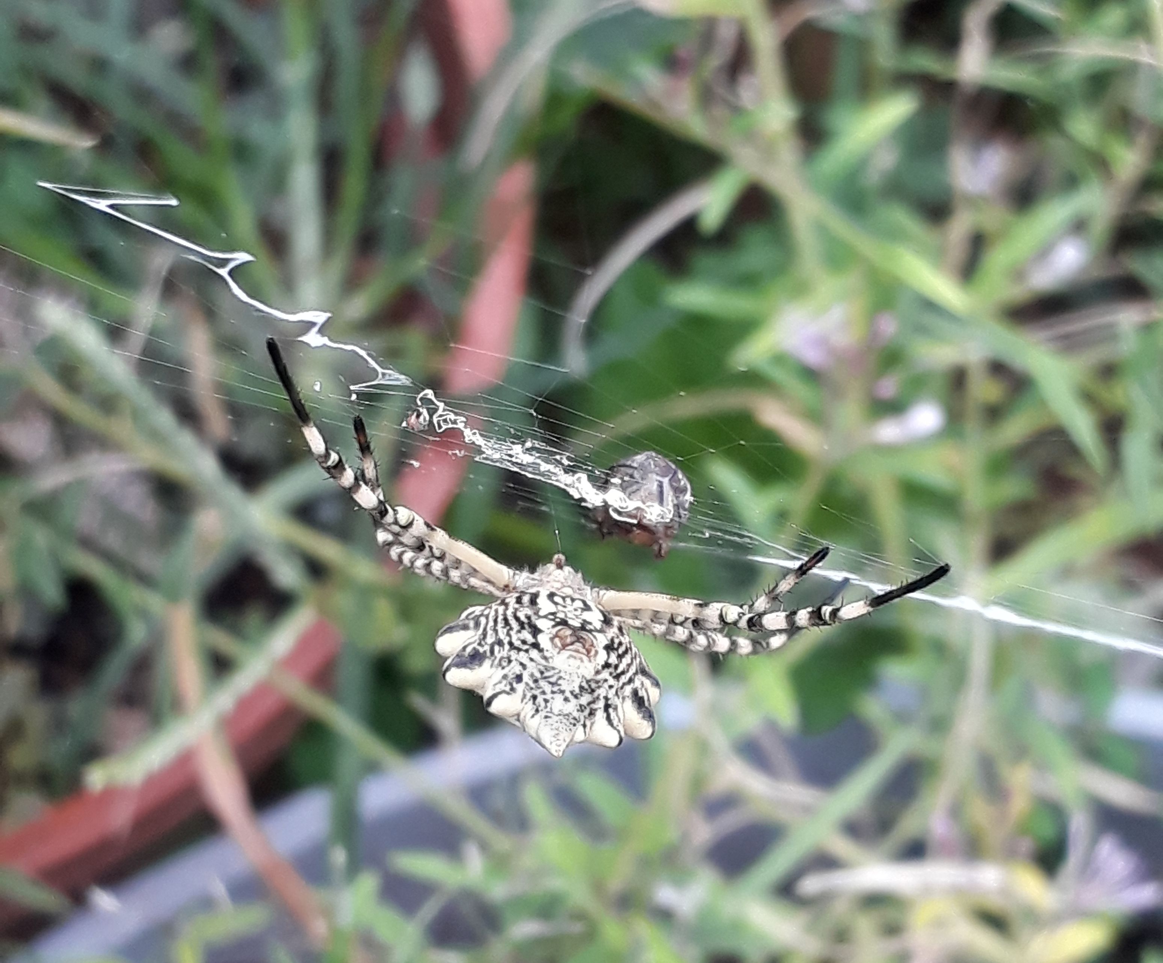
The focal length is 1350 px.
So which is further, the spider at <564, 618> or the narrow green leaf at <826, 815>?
the narrow green leaf

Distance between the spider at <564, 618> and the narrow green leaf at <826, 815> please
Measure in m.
approximately 0.055 m

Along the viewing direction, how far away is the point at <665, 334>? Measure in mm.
approximately 194 mm

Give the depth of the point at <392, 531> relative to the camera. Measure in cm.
approximately 13.6 cm

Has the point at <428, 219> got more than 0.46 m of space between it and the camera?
no

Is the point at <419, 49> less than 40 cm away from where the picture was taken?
yes

